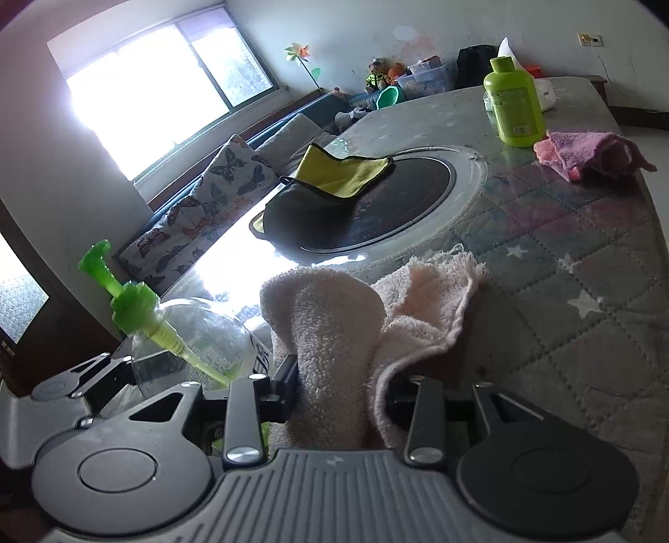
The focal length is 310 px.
> Tell me the distance from the camera to the spot at (248, 96). Round it. Answer in a sentence.
In camera coordinates, the spot at (248, 96) has a depth of 273 cm.
> What's the camera depth reading for the spot at (312, 406)? Round it. Answer in a sentence.
Looking through the camera, the spot at (312, 406) is about 11 cm away.
> Give me the range from the camera to the bunched towel at (326, 334). Round it. Answer in a sentence.
Seen from the camera, the bunched towel at (326, 334) lies at a depth of 13 cm.
> How distant is the bunched towel at (326, 334) from the spot at (145, 310)? Round it. Answer in a sentence.
The spot at (145, 310) and the bunched towel at (326, 334) sit about 10 cm from each other.
